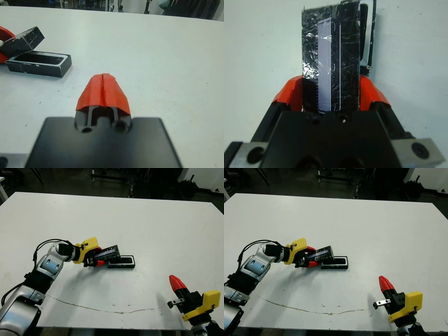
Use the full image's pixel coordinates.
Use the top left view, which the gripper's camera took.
> Not the pixel distance, the real one: how far is the lid seen at (x=22, y=41) from the box seen at (x=38, y=68)?
Options: 1.3 cm | 3.6 cm | 5.8 cm | 2.2 cm
5.8 cm
> Depth of the lid seen at (x=22, y=41) from the viewer?
Options: 22.1 cm | 40.1 cm
22.1 cm
> Please, the length of the box seen at (x=38, y=68)?
Options: 10.7 cm | 18.1 cm
10.7 cm
